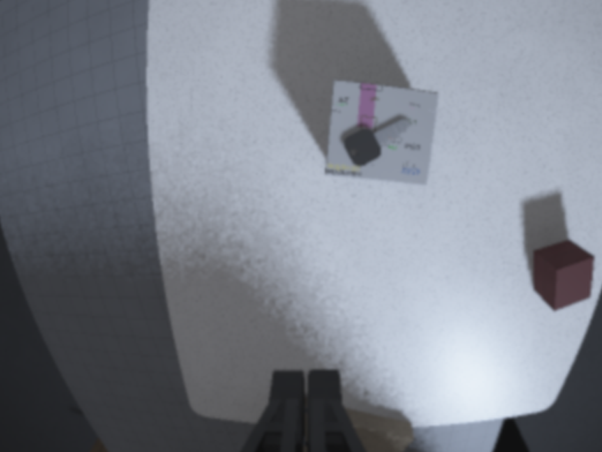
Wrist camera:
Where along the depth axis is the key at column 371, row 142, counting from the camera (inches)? 7.8 in
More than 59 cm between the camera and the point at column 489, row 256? No
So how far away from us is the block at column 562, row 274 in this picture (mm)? 237 mm
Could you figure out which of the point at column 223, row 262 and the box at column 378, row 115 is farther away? The point at column 223, row 262
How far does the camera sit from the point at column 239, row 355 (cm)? 33.3 cm
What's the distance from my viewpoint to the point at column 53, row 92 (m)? 0.263 m
